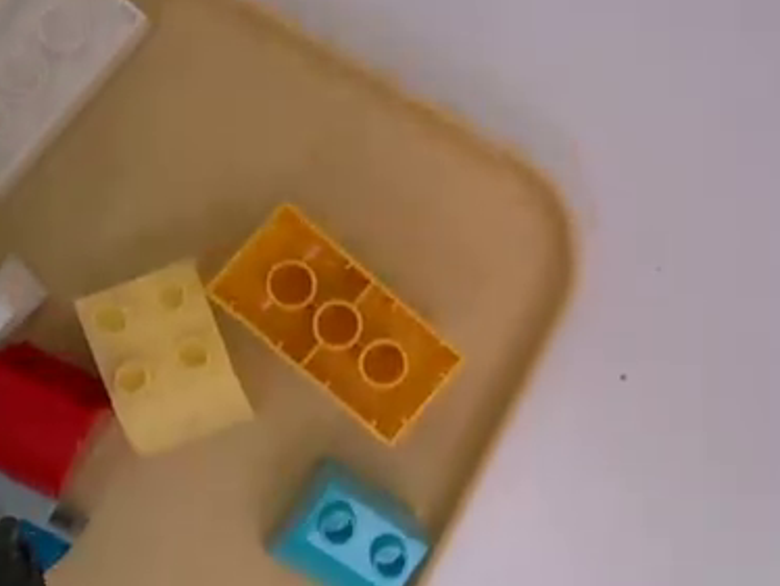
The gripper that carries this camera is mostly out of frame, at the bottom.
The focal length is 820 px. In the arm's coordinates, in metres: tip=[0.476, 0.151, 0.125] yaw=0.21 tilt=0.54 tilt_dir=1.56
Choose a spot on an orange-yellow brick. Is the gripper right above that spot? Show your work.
Orange-yellow brick: at (336, 326)
Spot straight below the gripper: (362, 435)
Gap right in the picture ≈ -0.007 m
Gap up in the picture ≈ 0.029 m
Picture right, in the arm's axes = (cos(yaw), sin(yaw)) = (cos(0.21), sin(0.21)) = (0.978, 0.208)
Picture up, in the arm's axes = (-sin(yaw), cos(yaw)) = (-0.208, 0.978)
Move = gap right · picture right + gap up · picture up = -0.007 · (0.978, 0.208) + 0.029 · (-0.208, 0.978) = (-0.013, 0.027) m
Target = tip + move = (0.476, 0.151) + (-0.013, 0.027) = (0.463, 0.178) m
Length of the move = √((-0.013)² + 0.027²) = 0.030 m
Lined up (within 0.02 m)? 0.030 ≥ 0.02, so no
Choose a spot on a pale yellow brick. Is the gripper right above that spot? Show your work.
Pale yellow brick: at (165, 357)
Spot straight below the gripper: (362, 435)
Gap right in the picture ≈ -0.052 m
Gap up in the picture ≈ 0.021 m
Picture right, in the arm's axes = (cos(yaw), sin(yaw)) = (cos(0.21), sin(0.21)) = (0.978, 0.208)
Picture up, in the arm's axes = (-sin(yaw), cos(yaw)) = (-0.208, 0.978)
Move = gap right · picture right + gap up · picture up = -0.052 · (0.978, 0.208) + 0.021 · (-0.208, 0.978) = (-0.055, 0.010) m
Target = tip + move = (0.476, 0.151) + (-0.055, 0.010) = (0.421, 0.161) m
Length of the move = √((-0.055)² + 0.010²) = 0.056 m
Lined up (within 0.02 m)? 0.056 ≥ 0.02, so no
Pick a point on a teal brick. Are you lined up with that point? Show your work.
Teal brick: at (353, 536)
Spot straight below the gripper: (362, 435)
Gap right in the picture ≈ -0.003 m
Gap up in the picture ≈ -0.025 m
Picture right, in the arm's axes = (cos(yaw), sin(yaw)) = (cos(0.21), sin(0.21)) = (0.978, 0.208)
Picture up, in the arm's axes = (-sin(yaw), cos(yaw)) = (-0.208, 0.978)
Move = gap right · picture right + gap up · picture up = -0.003 · (0.978, 0.208) + (-0.025) · (-0.208, 0.978) = (0.002, -0.025) m
Target = tip + move = (0.476, 0.151) + (0.002, -0.025) = (0.478, 0.126) m
Length of the move = √(0.002² + (-0.025)²) = 0.025 m
Lined up (within 0.02 m)? 0.025 ≥ 0.02, so no
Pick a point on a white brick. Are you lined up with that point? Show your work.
White brick: at (34, 71)
Spot straight below the gripper: (362, 435)
Gap right in the picture ≈ -0.087 m
Gap up in the picture ≈ 0.098 m
Picture right, in the arm's axes = (cos(yaw), sin(yaw)) = (cos(0.21), sin(0.21)) = (0.978, 0.208)
Picture up, in the arm's axes = (-sin(yaw), cos(yaw)) = (-0.208, 0.978)
Move = gap right · picture right + gap up · picture up = -0.087 · (0.978, 0.208) + 0.098 · (-0.208, 0.978) = (-0.105, 0.078) m
Target = tip + move = (0.476, 0.151) + (-0.105, 0.078) = (0.371, 0.229) m
Length of the move = √((-0.105)² + 0.078²) = 0.131 m
Lined up (within 0.02 m)? 0.131 ≥ 0.02, so no
